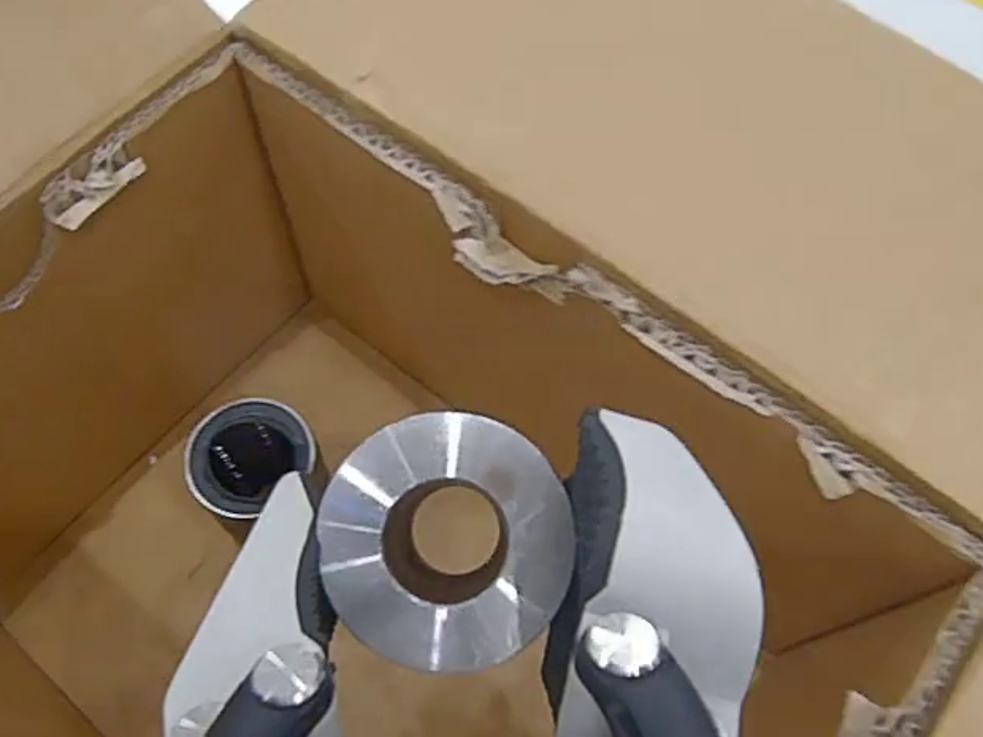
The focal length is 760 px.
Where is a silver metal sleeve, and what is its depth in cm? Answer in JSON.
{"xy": [373, 604], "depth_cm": 10.4}
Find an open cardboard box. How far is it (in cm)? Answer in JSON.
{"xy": [435, 313], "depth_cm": 30.9}
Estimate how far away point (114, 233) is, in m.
0.27
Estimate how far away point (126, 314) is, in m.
0.30
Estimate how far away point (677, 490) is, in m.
0.10
